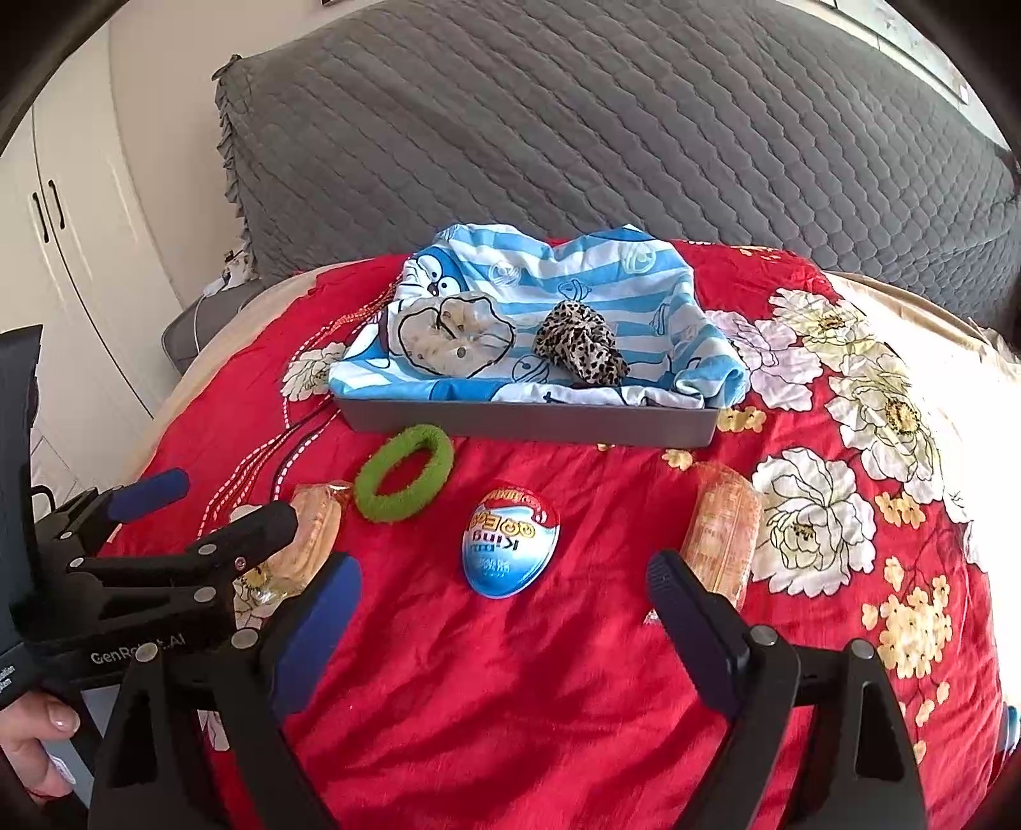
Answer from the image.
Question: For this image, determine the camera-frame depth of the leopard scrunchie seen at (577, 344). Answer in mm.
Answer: Relative to the camera, the leopard scrunchie seen at (577, 344) sits at a depth of 287 millimetres.

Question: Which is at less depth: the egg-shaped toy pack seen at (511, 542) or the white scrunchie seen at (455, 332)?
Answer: Of the egg-shaped toy pack seen at (511, 542) and the white scrunchie seen at (455, 332), the shallower in depth is the egg-shaped toy pack.

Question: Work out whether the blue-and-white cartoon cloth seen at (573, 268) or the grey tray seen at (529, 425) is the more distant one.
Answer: When the blue-and-white cartoon cloth seen at (573, 268) and the grey tray seen at (529, 425) are compared by camera distance, the farther is the blue-and-white cartoon cloth.

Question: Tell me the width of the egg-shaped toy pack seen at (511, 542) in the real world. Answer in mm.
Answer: To fit around the egg-shaped toy pack seen at (511, 542), the fingers should spread 49 millimetres.

